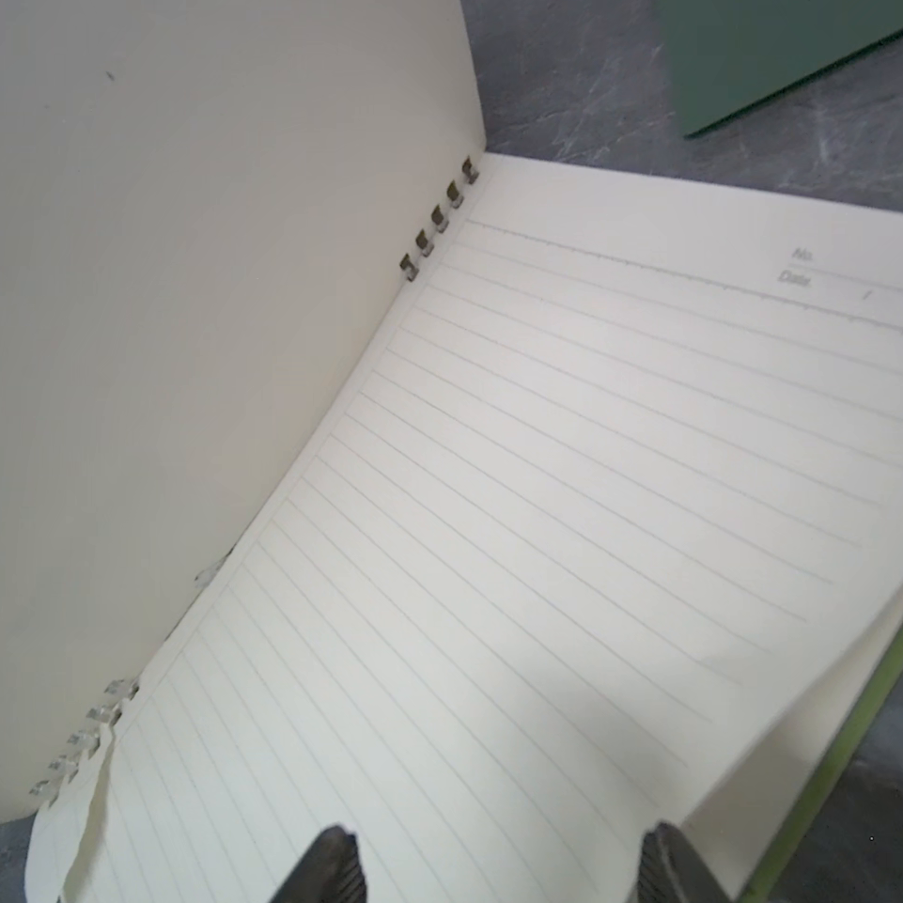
Can you tell me whether moving the gripper 29cm forward would bring its fingertips beyond the dark green notebook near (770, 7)? (yes/no)
yes
Gripper fingertips to the cream top page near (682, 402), straight line: at most 6cm? (yes/no)
no
Looking across the image horizontally, which side of the dark green notebook are the gripper fingers on?
left
Down or up in the picture: which way must the dark green notebook go to end up at the cream top page?
down
